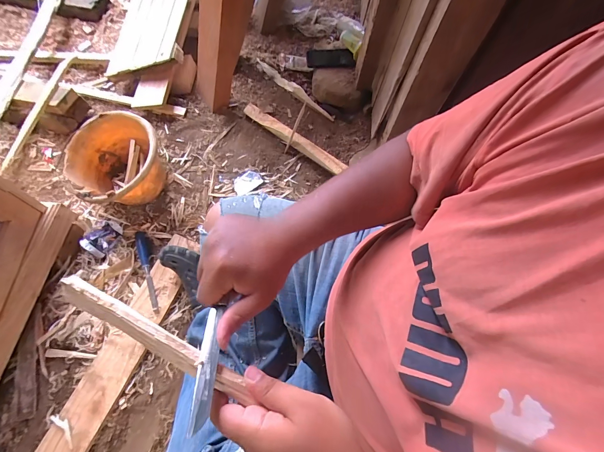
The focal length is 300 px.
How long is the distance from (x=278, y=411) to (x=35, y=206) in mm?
781

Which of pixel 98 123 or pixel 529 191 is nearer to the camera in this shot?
pixel 529 191

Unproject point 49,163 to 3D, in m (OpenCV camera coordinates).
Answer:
(-0.795, -0.196, 0.938)

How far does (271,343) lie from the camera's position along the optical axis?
1.920 ft

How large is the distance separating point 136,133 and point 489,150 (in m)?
0.899

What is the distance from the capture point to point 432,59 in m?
0.572

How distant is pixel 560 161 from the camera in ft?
0.690

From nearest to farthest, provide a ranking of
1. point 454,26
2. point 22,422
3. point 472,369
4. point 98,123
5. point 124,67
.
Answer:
point 472,369
point 454,26
point 22,422
point 98,123
point 124,67

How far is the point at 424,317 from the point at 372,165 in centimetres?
19.4

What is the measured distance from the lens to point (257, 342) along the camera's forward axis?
57.4cm

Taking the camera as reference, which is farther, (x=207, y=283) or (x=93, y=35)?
(x=93, y=35)

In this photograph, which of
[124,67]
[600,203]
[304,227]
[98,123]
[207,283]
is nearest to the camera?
[600,203]

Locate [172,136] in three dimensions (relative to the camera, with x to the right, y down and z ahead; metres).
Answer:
(-0.424, -0.293, 0.974)

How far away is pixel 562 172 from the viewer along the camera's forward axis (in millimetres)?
199

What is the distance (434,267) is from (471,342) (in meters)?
0.073

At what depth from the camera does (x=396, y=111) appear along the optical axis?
72.6 cm

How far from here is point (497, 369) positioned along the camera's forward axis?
225 millimetres

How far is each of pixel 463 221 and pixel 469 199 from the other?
0.064 feet

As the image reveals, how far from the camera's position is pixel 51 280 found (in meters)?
0.763

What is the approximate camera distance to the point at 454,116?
0.331 m

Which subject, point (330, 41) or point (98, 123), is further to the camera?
point (330, 41)

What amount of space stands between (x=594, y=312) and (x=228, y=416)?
10.99 inches

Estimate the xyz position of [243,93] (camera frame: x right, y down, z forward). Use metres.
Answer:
(-0.207, -0.467, 1.052)
